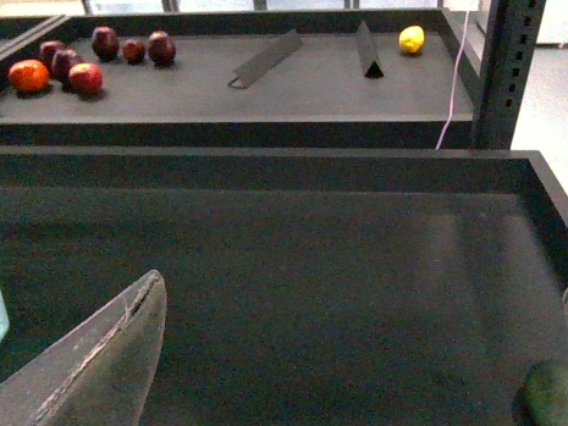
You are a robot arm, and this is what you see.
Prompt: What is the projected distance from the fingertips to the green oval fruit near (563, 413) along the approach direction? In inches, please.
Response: 7.8 inches

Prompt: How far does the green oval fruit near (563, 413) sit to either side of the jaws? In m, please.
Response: 0.206 metres to the right

